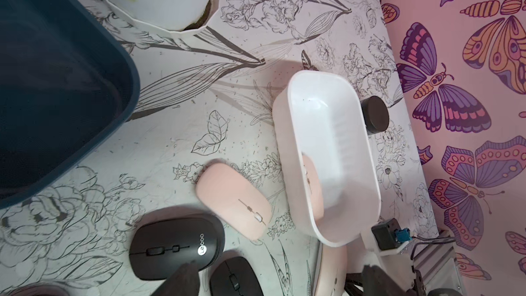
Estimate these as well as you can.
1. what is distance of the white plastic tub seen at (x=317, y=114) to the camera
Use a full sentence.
The white plastic tub seen at (x=317, y=114) sits 42.4 cm from the camera.
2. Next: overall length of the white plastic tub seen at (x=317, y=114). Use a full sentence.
The maximum extent of the white plastic tub seen at (x=317, y=114) is roughly 24.4 cm.
